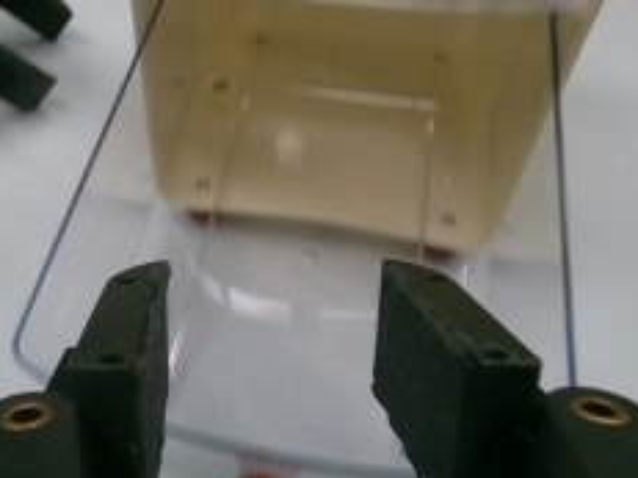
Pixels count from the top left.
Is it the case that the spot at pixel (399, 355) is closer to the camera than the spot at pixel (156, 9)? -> yep
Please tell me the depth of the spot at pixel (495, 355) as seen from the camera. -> 3.1 inches
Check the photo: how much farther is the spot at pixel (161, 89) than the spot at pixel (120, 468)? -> 5.7 inches
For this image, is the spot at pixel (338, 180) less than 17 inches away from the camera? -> yep
